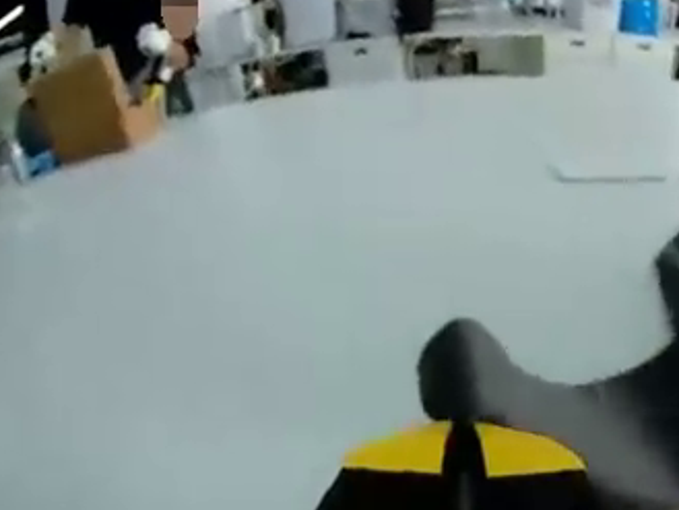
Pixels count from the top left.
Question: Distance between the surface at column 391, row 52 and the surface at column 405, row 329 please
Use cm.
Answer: Straight line: 220.3 cm.

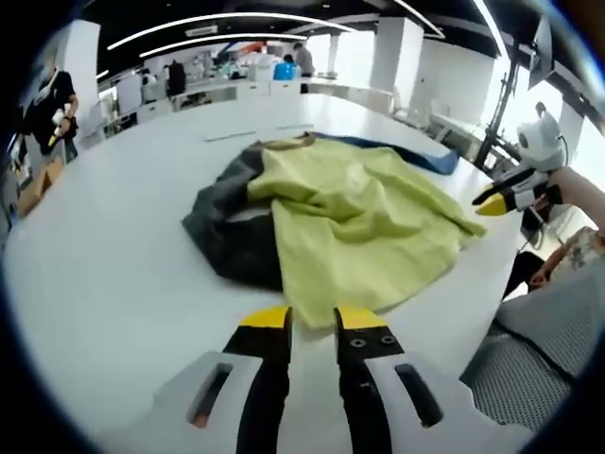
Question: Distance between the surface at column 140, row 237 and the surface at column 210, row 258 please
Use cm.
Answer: Straight line: 12.4 cm.

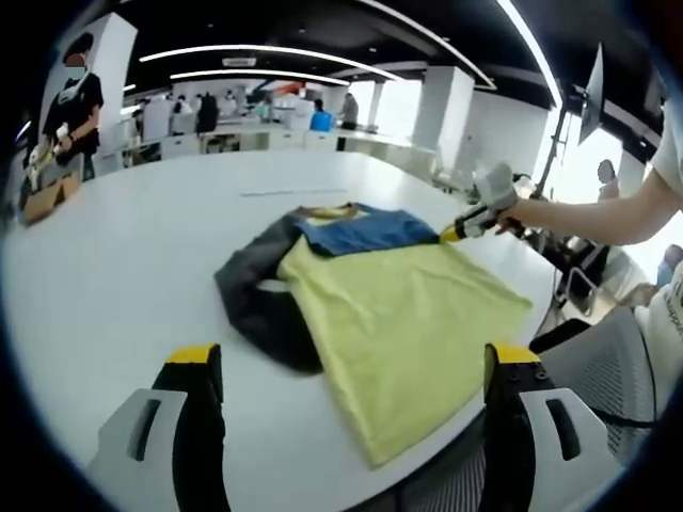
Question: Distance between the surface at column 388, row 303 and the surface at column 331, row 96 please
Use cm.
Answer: Straight line: 689.9 cm.

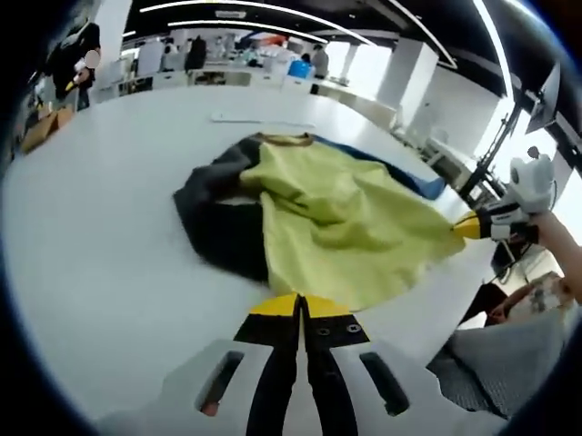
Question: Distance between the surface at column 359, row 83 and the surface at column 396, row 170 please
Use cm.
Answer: Straight line: 549.6 cm.

